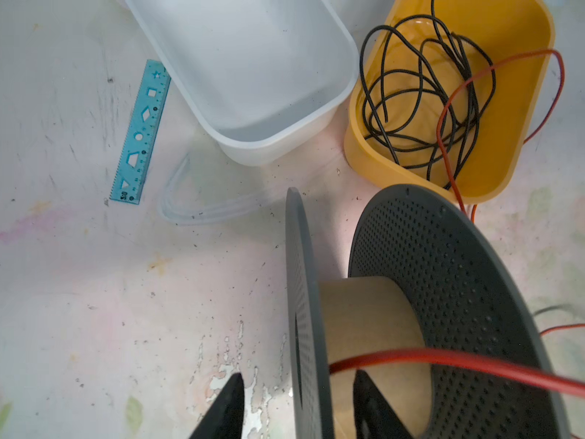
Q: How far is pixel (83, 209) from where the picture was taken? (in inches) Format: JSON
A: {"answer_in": 10.4}
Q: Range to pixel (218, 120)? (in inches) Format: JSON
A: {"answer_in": 11.4}
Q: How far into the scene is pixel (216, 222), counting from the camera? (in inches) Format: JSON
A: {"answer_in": 10.6}
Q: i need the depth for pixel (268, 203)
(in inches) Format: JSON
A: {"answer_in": 10.9}
